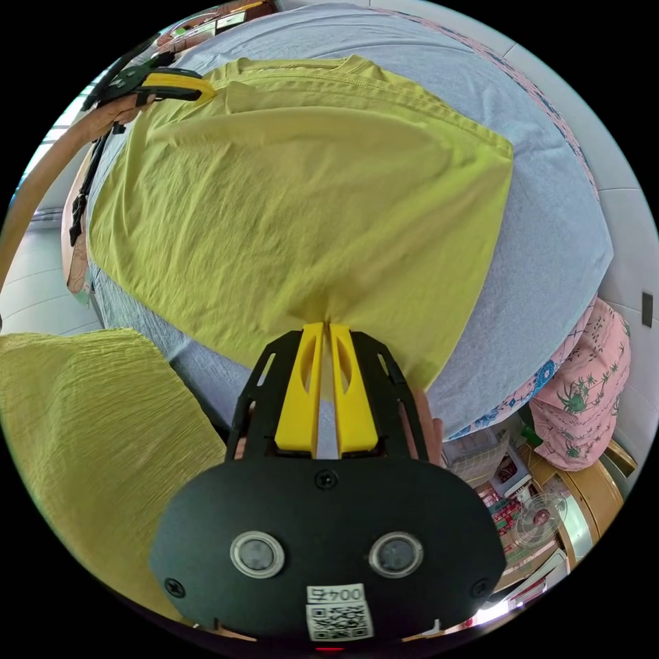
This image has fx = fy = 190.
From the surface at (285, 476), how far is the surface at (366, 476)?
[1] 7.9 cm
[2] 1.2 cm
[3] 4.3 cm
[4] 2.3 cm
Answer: [4] 2.3 cm
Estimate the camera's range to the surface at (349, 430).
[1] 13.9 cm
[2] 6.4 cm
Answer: [2] 6.4 cm
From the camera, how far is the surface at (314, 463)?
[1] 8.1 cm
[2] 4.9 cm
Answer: [2] 4.9 cm
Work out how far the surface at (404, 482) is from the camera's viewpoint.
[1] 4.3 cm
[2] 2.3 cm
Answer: [1] 4.3 cm
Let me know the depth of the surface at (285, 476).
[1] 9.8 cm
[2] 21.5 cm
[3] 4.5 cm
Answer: [3] 4.5 cm
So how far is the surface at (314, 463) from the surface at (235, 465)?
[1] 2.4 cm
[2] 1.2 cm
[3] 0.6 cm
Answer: [1] 2.4 cm
